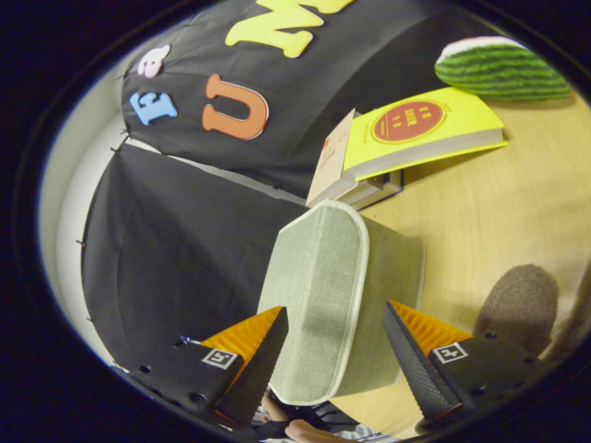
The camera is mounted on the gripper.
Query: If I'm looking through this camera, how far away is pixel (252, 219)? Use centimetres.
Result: 105
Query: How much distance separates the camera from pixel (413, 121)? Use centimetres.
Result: 23
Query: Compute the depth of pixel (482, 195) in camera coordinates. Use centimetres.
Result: 17
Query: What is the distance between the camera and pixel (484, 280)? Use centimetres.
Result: 13
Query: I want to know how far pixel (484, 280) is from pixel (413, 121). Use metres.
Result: 0.28
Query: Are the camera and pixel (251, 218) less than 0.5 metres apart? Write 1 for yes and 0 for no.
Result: 0
